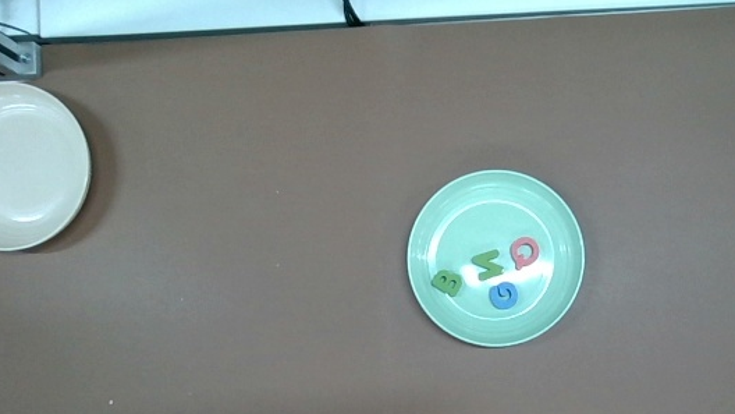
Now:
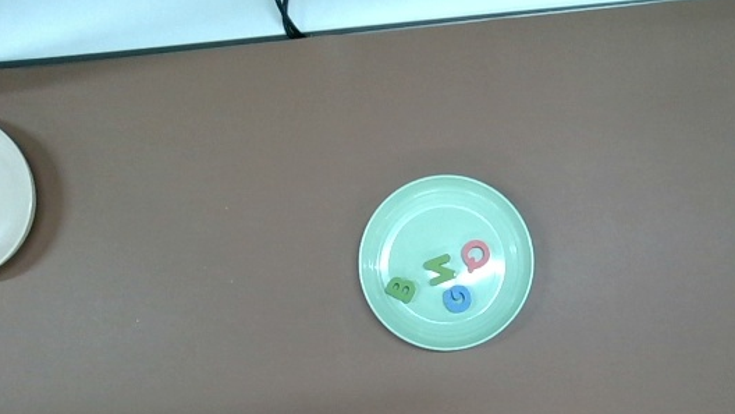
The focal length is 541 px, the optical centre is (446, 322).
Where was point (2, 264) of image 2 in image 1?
[54, 235]
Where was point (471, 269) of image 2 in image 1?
[519, 266]
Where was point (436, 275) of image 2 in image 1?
[483, 270]
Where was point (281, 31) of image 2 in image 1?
[341, 19]
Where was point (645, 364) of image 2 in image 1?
[690, 372]
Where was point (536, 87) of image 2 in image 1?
[595, 86]
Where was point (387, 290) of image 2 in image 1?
[434, 282]
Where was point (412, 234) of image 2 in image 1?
[462, 228]
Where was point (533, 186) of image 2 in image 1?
[587, 186]
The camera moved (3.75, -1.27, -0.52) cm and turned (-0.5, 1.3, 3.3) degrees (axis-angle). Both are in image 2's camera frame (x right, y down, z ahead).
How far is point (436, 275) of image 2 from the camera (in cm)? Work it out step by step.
Match in image 1: (483, 270)
Lens distortion: small
With the camera's turn undone = (483, 270) rotated by (0.5, -1.3, -3.3) degrees = (468, 264)
Parallax in x = 468 - 436 = 32 px
Pixels from centre = 468 - 446 = 22 px
Depth = (focal length · move right - pixels from centre · move ahead) / parallax = (541 · 3.75 - 22 · (-0.52)) / 32 = (2028.75 - (-11.44)) / 32 = 2040.19 / 32 = 63.8 cm
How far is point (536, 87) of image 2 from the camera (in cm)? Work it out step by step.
Match in image 1: (595, 86)
Lens distortion: small
With the camera's turn undone = (595, 86) rotated by (0.5, -1.3, -3.3) degrees = (569, 74)
Parallax in x = 569 - 536 = 33 px
Pixels from centre = 569 - 446 = 123 px
Depth = (focal length · move right - pixels from centre · move ahead) / parallax = (541 · 3.75 - 123 · (-0.52)) / 33 = (2028.75 - (-63.96)) / 33 = 2092.71 / 33 = 63.4 cm
